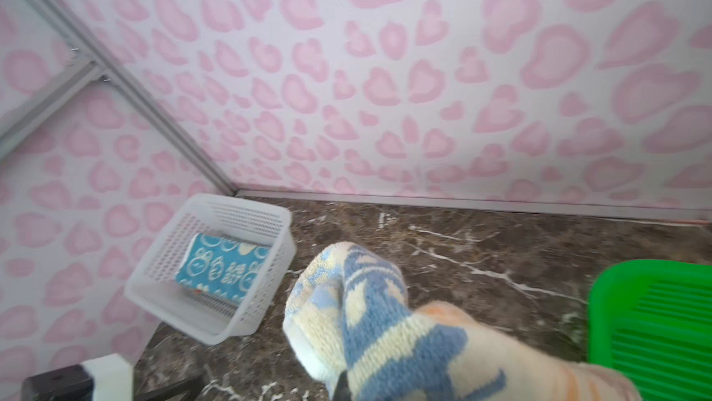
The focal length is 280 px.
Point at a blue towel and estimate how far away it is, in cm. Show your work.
Location: (222, 263)
Opposite edges: (211, 294), (230, 238)
Size in pixels = sqrt((230 - 211)**2 + (294 - 238)**2) = 59 px
Physical size ~ 13.3 cm
Depth = focal length * physical size / size in pixels = 280 * 13.3 / 59 = 63.1 cm
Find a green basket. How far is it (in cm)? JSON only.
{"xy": [672, 315], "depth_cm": 34.2}
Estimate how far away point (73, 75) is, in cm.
52.8
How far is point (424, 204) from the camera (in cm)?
58.9
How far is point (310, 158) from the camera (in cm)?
63.6
